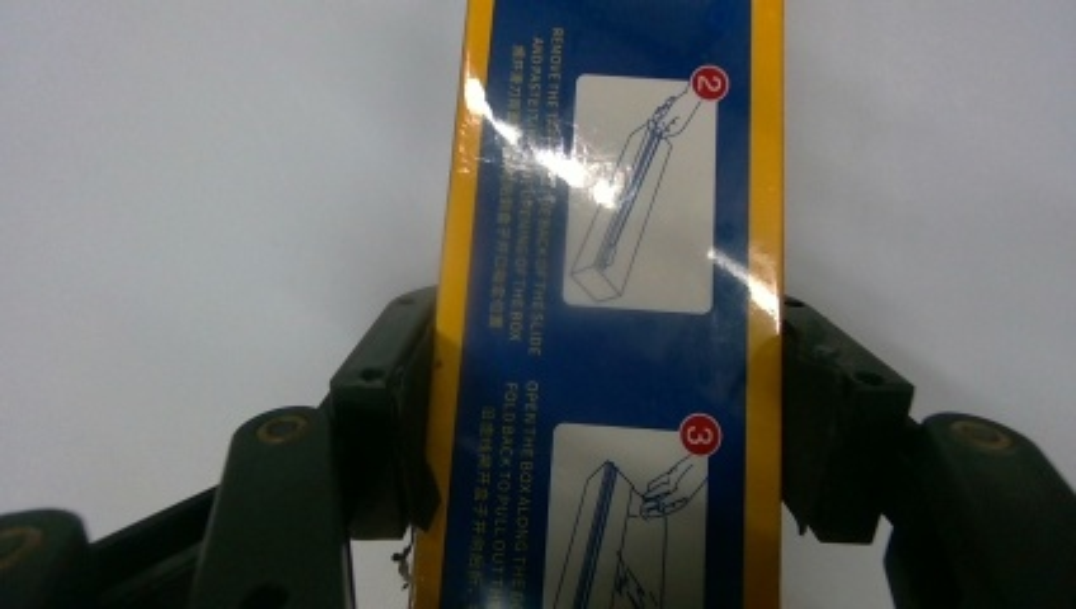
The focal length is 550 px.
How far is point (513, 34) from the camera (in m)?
0.087
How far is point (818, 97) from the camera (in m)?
0.142
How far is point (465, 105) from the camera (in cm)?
8.6
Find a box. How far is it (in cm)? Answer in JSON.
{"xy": [602, 450], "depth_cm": 7.9}
